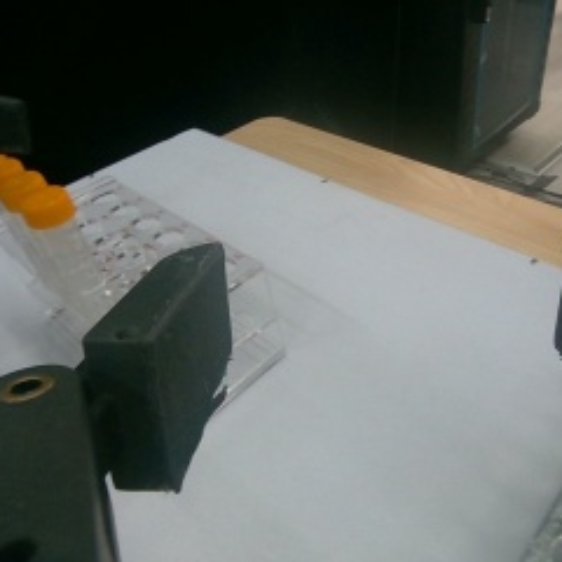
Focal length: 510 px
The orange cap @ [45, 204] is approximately 2.0 cm in width.
